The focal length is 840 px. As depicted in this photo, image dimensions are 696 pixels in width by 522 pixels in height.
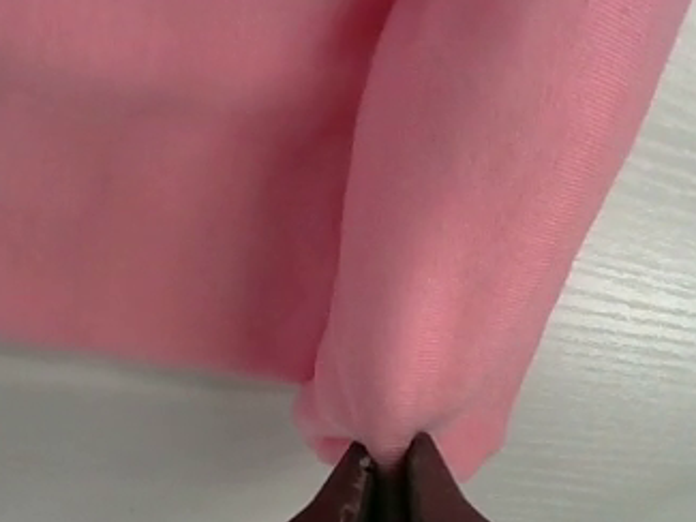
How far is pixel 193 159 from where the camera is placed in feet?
0.499

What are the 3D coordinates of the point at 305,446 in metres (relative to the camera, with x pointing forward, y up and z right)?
(0.188, -0.042, -0.010)

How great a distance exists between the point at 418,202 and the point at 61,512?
0.318 ft

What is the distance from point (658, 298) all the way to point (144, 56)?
0.466 ft

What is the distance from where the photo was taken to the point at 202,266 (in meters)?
0.159

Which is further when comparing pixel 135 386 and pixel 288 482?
pixel 288 482

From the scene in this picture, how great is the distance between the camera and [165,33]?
5.54 inches

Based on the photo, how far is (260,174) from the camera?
0.159 meters

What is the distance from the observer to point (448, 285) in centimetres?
14.4

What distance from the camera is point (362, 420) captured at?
143mm

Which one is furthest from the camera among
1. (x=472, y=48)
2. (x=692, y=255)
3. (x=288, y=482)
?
(x=692, y=255)

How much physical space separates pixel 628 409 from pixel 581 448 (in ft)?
0.056

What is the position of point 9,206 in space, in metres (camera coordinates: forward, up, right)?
(0.142, 0.009, -0.055)

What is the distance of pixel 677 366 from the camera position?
22.6 cm

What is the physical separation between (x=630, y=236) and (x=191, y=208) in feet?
0.360

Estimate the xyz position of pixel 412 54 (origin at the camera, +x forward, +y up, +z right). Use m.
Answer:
(0.149, 0.035, 0.011)

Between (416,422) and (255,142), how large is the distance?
0.058 m

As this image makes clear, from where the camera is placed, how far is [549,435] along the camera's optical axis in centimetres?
21.6

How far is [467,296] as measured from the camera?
0.145 metres

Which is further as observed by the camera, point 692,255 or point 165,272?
point 692,255

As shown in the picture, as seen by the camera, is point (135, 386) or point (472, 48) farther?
point (135, 386)

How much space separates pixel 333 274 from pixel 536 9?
0.062m

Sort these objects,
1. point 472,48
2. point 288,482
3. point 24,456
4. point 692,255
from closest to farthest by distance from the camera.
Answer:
point 472,48 < point 24,456 < point 288,482 < point 692,255
